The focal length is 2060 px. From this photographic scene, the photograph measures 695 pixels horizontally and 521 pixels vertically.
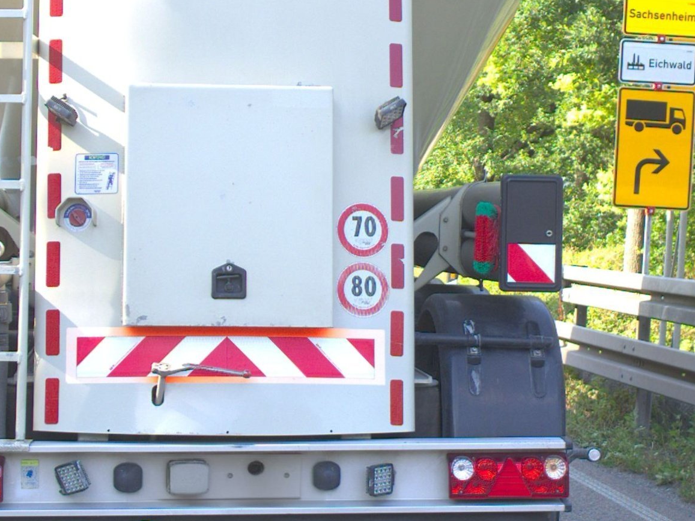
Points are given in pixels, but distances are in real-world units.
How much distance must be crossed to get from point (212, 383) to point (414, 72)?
1336mm

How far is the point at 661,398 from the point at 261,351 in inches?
275

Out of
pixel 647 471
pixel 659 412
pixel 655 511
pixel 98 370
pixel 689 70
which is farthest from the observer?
pixel 689 70

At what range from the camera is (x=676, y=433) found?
44.3ft

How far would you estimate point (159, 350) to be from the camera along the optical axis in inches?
281

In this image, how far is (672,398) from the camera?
1291 cm

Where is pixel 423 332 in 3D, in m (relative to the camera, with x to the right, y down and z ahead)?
(0.27, 0.25, 7.24)

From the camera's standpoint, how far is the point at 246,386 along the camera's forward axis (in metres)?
7.12

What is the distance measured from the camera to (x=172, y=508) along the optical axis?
284 inches

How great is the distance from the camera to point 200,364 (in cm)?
713

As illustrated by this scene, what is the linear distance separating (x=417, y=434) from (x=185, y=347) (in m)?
0.87

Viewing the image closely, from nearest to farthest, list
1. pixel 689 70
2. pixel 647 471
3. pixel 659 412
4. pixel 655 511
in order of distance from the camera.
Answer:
pixel 655 511 < pixel 647 471 < pixel 659 412 < pixel 689 70

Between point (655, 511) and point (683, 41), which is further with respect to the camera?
point (683, 41)

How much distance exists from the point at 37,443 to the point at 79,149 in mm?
1054

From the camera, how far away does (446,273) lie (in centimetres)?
853

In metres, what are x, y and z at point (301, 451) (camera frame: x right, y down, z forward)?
(-0.21, 0.85, 9.24)

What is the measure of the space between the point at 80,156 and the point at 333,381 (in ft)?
3.99

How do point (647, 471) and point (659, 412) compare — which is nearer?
point (647, 471)

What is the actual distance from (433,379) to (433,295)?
0.35 meters

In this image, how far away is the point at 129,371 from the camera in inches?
281

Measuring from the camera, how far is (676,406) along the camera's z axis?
45.3 ft

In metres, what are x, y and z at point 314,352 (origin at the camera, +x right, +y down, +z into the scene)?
(-0.12, 0.32, 7.16)

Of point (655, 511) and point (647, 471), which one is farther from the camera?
point (647, 471)
